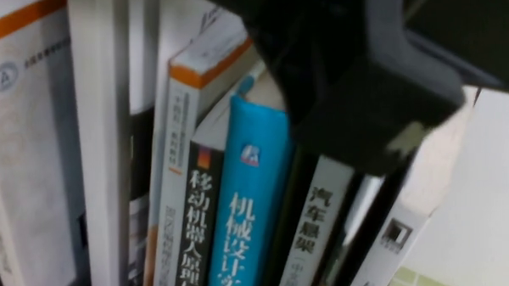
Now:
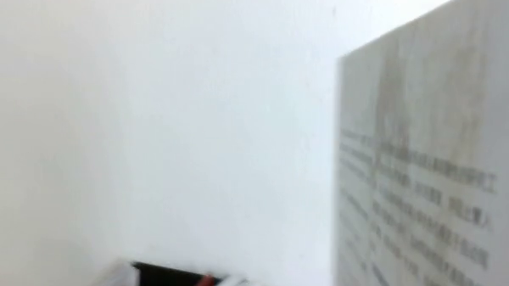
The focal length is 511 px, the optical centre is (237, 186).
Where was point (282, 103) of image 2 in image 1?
out of view
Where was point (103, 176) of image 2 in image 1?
out of view
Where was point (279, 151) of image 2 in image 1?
out of view
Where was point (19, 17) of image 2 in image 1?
out of view
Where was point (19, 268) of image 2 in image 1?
out of view
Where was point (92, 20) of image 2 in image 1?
out of view
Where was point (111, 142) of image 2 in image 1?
out of view
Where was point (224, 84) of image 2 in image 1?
out of view
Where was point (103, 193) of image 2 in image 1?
out of view
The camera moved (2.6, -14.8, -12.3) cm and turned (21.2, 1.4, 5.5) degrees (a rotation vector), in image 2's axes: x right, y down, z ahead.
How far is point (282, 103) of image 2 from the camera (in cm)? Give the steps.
Same point in image 1: out of view, so can't triangulate
Depth by eye ≈ 42.6 cm
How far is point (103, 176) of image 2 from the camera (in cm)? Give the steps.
Same point in image 1: out of view, so can't triangulate
Depth by eye ≈ 51.6 cm
